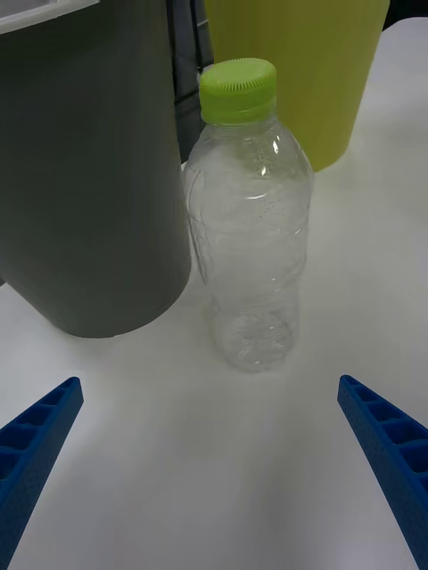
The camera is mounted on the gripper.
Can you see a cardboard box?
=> No.
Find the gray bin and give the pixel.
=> 89,170
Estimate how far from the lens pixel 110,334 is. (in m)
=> 0.31 meters.
